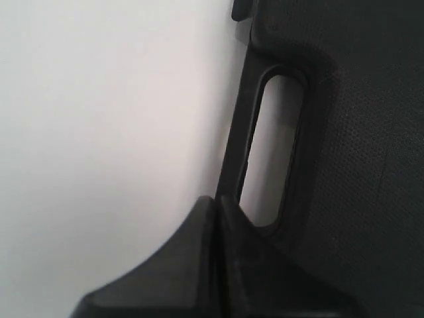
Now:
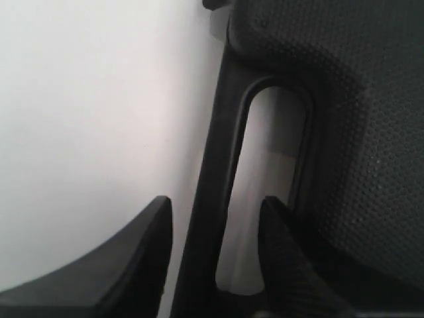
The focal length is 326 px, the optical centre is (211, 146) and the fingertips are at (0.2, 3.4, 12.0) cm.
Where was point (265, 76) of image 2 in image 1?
[275, 64]
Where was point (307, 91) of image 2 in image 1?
[303, 73]
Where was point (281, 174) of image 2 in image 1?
[286, 140]
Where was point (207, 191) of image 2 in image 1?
[235, 140]
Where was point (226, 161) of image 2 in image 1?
[248, 121]
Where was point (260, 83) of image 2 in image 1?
[272, 69]
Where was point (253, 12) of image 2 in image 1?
[267, 21]
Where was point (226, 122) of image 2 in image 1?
[248, 95]
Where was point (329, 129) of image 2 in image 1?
[316, 96]
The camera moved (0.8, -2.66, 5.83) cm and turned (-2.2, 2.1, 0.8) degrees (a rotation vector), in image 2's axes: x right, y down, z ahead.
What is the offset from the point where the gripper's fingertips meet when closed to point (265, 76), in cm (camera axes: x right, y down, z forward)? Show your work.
Match in image 1: (275, 64)
Lens distortion: small
Corrected for the turn = (275, 64) rotated by (2.2, -2.1, -0.8) degrees = (262, 50)
Disparity in y = 50 - 76 = -26 px
Pixels from centre = 50 - 146 = -96 px
Depth = (focal length * move down - pixels from centre * move ahead) / disparity = (326 * (-2.66) - (-96) * 5.83) / (-26) = (-867.16 - (-559.68)) / (-26) = -307.48 / (-26) = 11.8 cm
Right of the camera = (x - centre x) * depth / focal length = (265 - 211) * 11.8 / 326 = 2.0 cm
Down from the camera = (y - centre y) * depth / focal length = (76 - 146) * 11.8 / 326 = -2.5 cm
Offset = (right, down, depth) - fingertips = (2.0, -2.5, 11.8) - (0.2, 3.4, 12.0) = (1.8, -5.9, -0.2) cm
Between the fingers? no
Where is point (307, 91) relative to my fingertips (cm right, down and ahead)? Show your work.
Match in image 1: (303, 73)
Lens distortion: small
Corrected for the turn = (303, 73) rotated by (2.2, -2.1, -0.8) degrees = (290, 59)
Disparity in y = 59 - 91 = -32 px
Pixels from centre = 59 - 146 = -87 px
Depth = (focal length * move down - pixels from centre * move ahead) / disparity = (326 * (-2.66) - (-87) * 5.83) / (-32) = (-867.16 - (-507.21)) / (-32) = -359.95 / (-32) = 11.2 cm
Right of the camera = (x - centre x) * depth / focal length = (307 - 211) * 11.2 / 326 = 3.3 cm
Down from the camera = (y - centre y) * depth / focal length = (91 - 146) * 11.2 / 326 = -1.9 cm
Offset = (right, down, depth) - fingertips = (3.3, -1.9, 11.2) - (0.2, 3.4, 12.0) = (3.1, -5.3, -0.8) cm
Between the fingers? no
